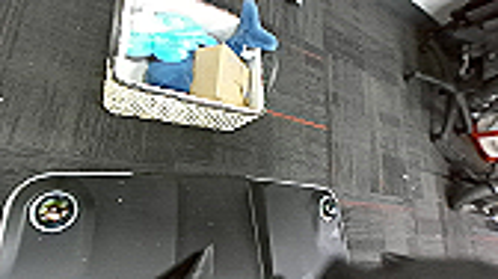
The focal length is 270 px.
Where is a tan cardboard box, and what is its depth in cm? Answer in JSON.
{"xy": [220, 72], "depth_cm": 63.9}
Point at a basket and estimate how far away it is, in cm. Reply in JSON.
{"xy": [179, 72], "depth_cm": 64.7}
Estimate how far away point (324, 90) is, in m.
1.169
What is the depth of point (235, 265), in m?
0.516
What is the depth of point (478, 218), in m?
1.757
